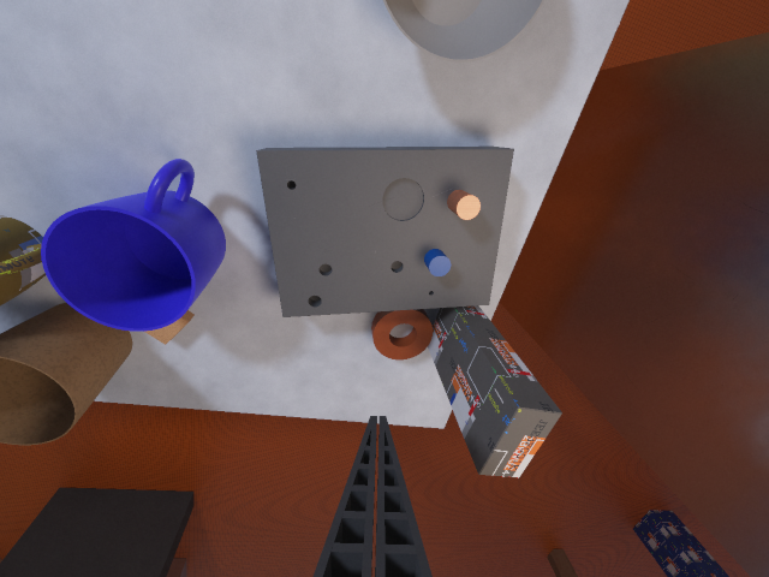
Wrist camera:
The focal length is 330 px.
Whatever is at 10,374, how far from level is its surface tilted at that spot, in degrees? 86
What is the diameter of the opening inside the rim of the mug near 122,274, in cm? 9
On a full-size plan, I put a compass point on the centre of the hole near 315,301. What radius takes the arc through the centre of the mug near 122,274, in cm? 14
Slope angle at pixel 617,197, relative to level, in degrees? 90
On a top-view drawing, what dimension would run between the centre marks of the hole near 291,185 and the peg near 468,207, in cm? 14
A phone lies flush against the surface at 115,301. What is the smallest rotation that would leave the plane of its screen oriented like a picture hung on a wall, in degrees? 2
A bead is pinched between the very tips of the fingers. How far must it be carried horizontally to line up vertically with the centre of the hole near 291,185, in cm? 10
